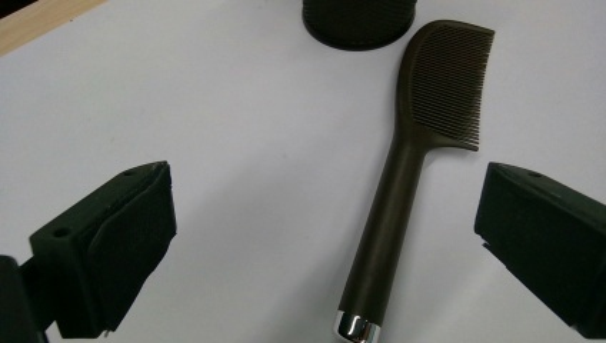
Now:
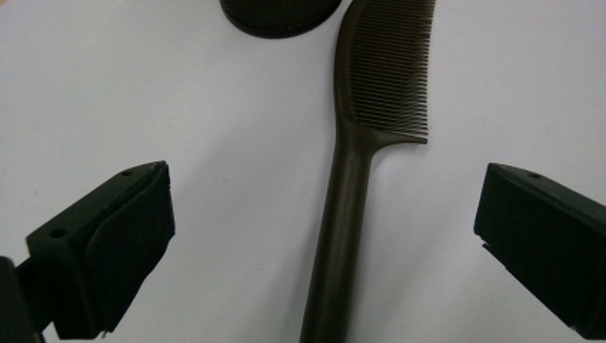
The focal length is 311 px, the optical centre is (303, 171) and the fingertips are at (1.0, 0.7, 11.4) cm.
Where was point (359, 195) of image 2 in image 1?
[410, 188]
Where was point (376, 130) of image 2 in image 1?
[432, 131]
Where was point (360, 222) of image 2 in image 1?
[408, 215]
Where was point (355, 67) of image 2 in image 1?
[417, 80]
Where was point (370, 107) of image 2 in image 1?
[428, 114]
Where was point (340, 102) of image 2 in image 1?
[401, 104]
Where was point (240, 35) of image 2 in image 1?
[317, 44]
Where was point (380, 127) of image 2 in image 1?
[435, 131]
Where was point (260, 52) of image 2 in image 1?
[333, 61]
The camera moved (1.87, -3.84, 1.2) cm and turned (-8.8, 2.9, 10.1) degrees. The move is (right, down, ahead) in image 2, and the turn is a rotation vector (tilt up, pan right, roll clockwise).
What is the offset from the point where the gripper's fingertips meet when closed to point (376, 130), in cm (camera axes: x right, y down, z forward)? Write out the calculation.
Same point in image 1: (432, 131)
Lens distortion: small
Without the rotation = (432, 131) rotated by (8.8, -2.9, -10.1) degrees = (405, 61)
Disparity in y = 61 - 130 = -69 px
Pixels from centre = 61 - 171 = -110 px
Depth = (focal length * move down - pixels from centre * move ahead) / disparity = (311 * (-3.84) - (-110) * 1.2) / (-69) = (-1194.24 - (-132)) / (-69) = -1062.24 / (-69) = 15.4 cm
Right of the camera = (x - centre x) * depth / focal length = (376 - 303) * 15.4 / 311 = 3.6 cm
Down from the camera = (y - centre y) * depth / focal length = (130 - 171) * 15.4 / 311 = -2.0 cm
Offset = (right, down, depth) - fingertips = (3.6, -2.0, 15.4) - (1.0, 0.7, 11.4) = (2.6, -2.7, 4.0) cm
Between the fingers? no
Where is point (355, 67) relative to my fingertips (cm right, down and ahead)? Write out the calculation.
Same point in image 1: (417, 80)
Lens distortion: small
Without the rotation = (417, 80) rotated by (8.8, -2.9, -10.1) degrees = (383, 9)
Disparity in y = 9 - 67 = -58 px
Pixels from centre = 9 - 171 = -162 px
Depth = (focal length * move down - pixels from centre * move ahead) / disparity = (311 * (-3.84) - (-162) * 1.2) / (-58) = (-1194.24 - (-194.4)) / (-58) = -999.84 / (-58) = 17.2 cm
Right of the camera = (x - centre x) * depth / focal length = (355 - 303) * 17.2 / 311 = 2.9 cm
Down from the camera = (y - centre y) * depth / focal length = (67 - 171) * 17.2 / 311 = -5.8 cm
Offset = (right, down, depth) - fingertips = (2.9, -5.8, 17.2) - (1.0, 0.7, 11.4) = (1.9, -6.5, 5.8) cm
Between the fingers? no
